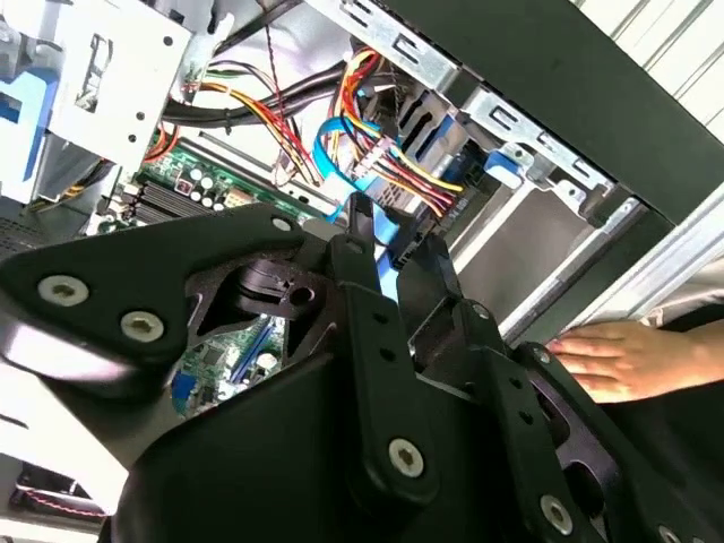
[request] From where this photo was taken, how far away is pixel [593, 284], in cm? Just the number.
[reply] 22.1
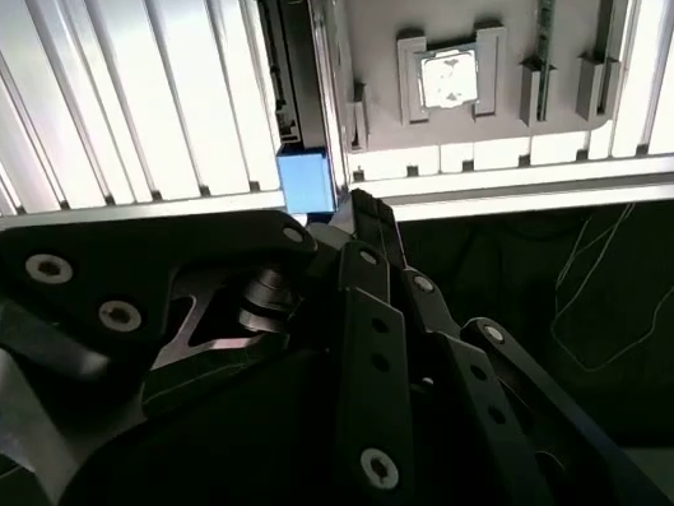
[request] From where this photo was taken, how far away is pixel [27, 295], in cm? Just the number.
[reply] 6.7
